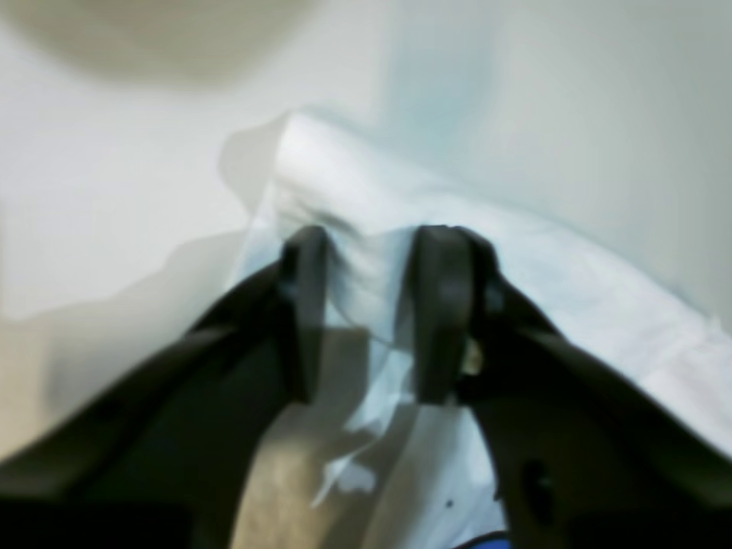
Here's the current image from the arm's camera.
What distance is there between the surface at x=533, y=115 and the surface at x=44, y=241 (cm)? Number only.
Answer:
18.4
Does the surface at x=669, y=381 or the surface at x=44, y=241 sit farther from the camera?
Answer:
surface at x=669, y=381
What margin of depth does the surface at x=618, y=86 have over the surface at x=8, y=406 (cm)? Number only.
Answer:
9.2
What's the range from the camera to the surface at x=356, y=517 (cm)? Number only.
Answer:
13.9
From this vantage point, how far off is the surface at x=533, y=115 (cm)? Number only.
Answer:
18.1
